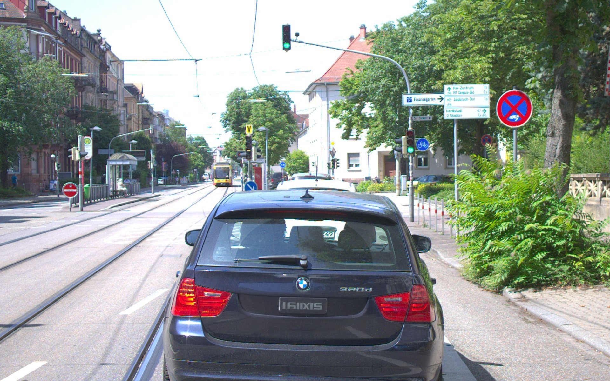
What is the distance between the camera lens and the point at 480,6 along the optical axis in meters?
42.2

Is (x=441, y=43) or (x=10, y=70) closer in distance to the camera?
(x=441, y=43)

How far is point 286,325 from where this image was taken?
6.20 m

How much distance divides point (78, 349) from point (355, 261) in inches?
121

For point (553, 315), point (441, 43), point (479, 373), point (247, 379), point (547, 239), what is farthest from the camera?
point (441, 43)

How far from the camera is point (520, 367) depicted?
911 centimetres

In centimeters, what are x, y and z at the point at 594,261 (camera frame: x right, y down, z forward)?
(391, 99, 1462)

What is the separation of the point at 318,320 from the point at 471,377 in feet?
9.70

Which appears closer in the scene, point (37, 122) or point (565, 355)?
point (565, 355)

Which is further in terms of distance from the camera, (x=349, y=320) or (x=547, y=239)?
(x=547, y=239)

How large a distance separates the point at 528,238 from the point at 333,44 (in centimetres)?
2179

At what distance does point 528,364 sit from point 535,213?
656cm

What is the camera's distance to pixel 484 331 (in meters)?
11.3

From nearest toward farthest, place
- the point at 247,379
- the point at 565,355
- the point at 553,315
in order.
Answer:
1. the point at 247,379
2. the point at 565,355
3. the point at 553,315

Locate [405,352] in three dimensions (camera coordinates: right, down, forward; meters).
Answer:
(0.57, 0.92, 6.08)

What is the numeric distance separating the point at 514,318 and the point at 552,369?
3518 mm

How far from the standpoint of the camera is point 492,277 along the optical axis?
16.1 meters

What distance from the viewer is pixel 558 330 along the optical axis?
1175cm

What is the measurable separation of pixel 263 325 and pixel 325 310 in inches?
14.2

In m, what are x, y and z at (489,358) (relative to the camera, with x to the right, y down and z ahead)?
(1.62, 1.49, 9.46)

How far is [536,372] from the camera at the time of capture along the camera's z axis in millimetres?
8985

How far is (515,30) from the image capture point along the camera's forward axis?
139ft

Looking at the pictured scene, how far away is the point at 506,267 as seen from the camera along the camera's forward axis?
1554 cm
